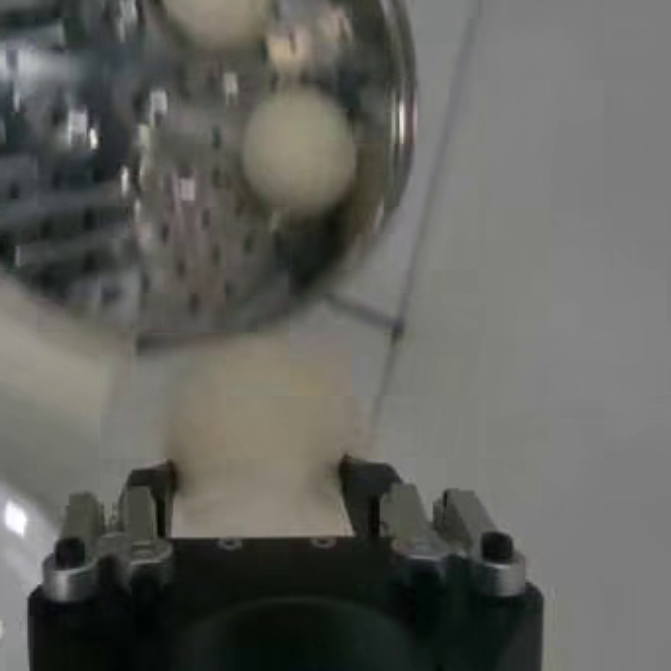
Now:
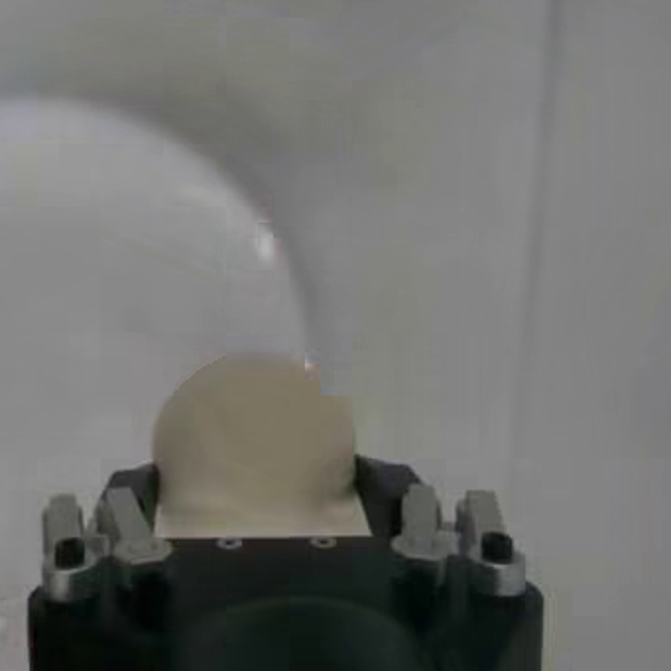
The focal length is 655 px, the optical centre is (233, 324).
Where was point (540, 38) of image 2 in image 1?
[366, 403]
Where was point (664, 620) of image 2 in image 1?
out of view
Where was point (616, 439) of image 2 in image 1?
out of view
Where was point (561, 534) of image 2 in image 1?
out of view
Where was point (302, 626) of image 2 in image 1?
on the gripper
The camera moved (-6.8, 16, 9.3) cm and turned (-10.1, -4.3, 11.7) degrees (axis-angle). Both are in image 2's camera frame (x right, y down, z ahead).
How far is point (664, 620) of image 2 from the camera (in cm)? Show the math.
In image 1: out of view, so can't triangulate
Depth by eye ≈ 51.4 cm
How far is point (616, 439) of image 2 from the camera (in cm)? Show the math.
In image 1: out of view, so can't triangulate
Depth by eye ≈ 50.6 cm
